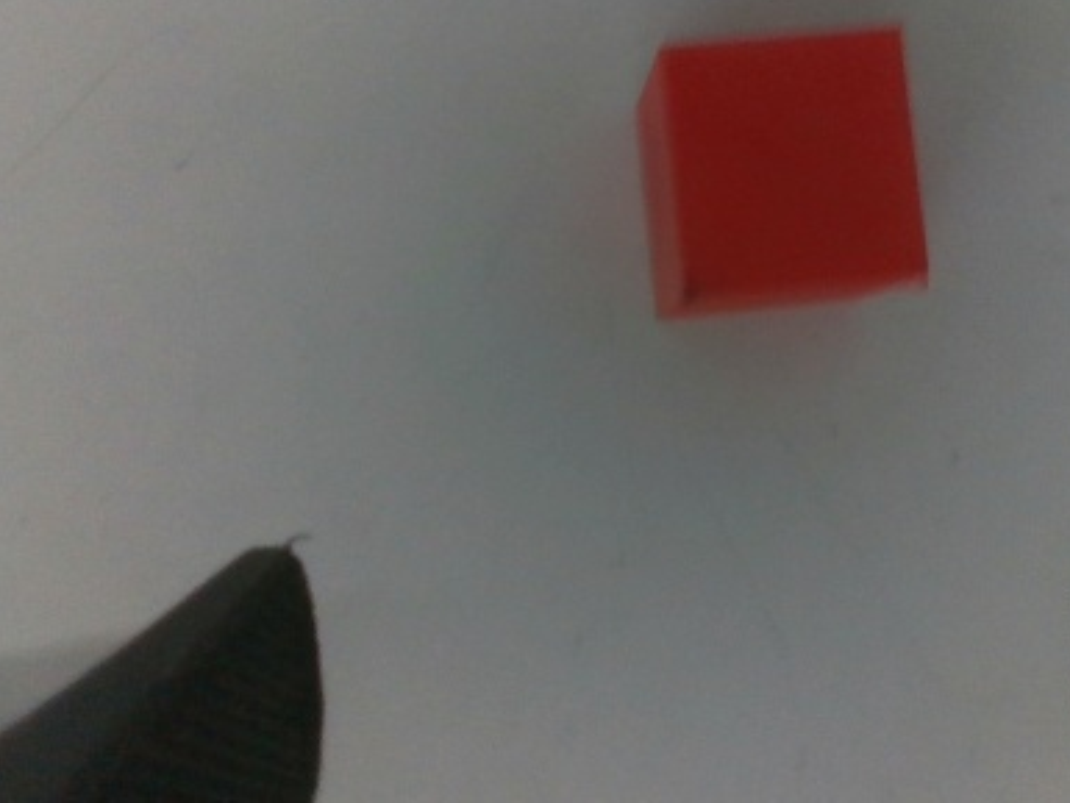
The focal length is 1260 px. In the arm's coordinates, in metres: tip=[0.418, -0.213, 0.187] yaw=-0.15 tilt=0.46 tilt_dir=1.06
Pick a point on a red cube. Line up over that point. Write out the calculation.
Red cube: pixel (782, 190)
Going straight down, the gripper lands at: (560, 489)
Gap right in the picture ≈ 0.041 m
Gap up in the picture ≈ 0.060 m
Picture right, in the arm's axes = (cos(yaw), sin(yaw)) = (cos(-0.15), sin(-0.15)) = (0.989, -0.149)
Picture up, in the arm's axes = (-sin(yaw), cos(yaw)) = (0.149, 0.989)
Move = gap right * picture right + gap up * picture up = 0.041 * (0.989, -0.149) + 0.060 * (0.149, 0.989) = (0.049, 0.053) m
Target = tip + move = (0.418, -0.213) + (0.049, 0.053) = (0.467, -0.160) m
Distance to move = sqrt(0.049^2 + 0.053^2) = 0.072 m
Already lined up (within 0.02 m)? 0.072 >= 0.02, so no
